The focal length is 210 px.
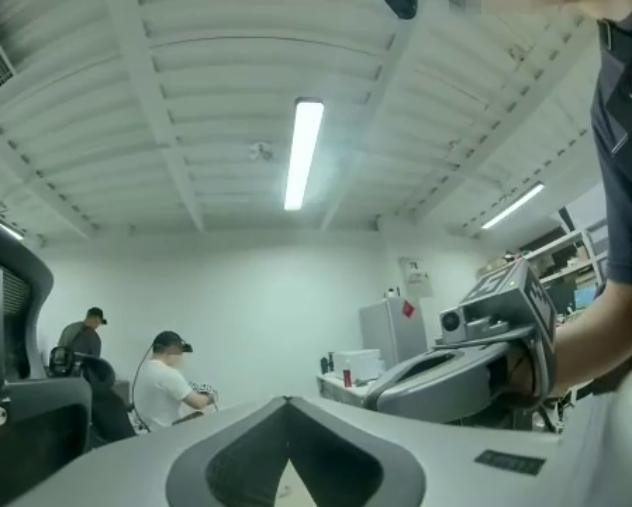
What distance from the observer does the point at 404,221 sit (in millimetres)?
3376

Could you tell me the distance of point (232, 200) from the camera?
2517 mm

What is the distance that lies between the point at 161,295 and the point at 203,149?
1.733m

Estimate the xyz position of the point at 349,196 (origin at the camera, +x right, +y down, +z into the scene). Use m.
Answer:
(0.451, -0.760, 2.841)

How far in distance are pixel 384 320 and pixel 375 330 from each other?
207 mm

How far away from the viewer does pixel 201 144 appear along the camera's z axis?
1.717m

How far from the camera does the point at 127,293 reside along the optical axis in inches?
78.97

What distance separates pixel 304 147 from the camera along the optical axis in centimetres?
153.5

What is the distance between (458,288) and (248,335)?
10.880ft

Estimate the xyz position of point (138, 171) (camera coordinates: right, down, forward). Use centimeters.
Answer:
(-179.0, -93.4, 173.1)

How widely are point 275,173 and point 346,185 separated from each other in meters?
0.784

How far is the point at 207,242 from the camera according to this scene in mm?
2568

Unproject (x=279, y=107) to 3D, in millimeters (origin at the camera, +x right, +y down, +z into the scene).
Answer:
(-265, -1207, 1594)

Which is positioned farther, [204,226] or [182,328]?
[204,226]

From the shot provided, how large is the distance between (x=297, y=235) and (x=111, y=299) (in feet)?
8.607

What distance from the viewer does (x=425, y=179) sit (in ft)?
8.827

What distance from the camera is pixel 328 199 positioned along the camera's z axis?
272.7 centimetres

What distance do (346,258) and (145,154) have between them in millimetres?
2652

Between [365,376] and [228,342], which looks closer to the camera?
[365,376]

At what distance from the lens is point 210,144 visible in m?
1.736

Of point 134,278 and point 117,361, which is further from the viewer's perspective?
point 134,278
